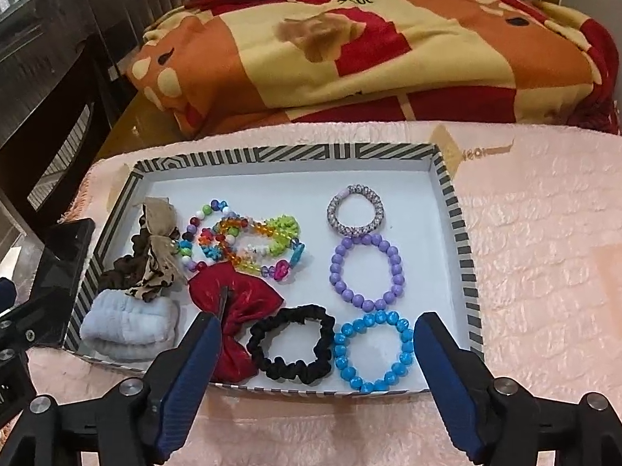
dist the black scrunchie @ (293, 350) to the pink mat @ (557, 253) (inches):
10
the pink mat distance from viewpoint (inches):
10
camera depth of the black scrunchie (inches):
10
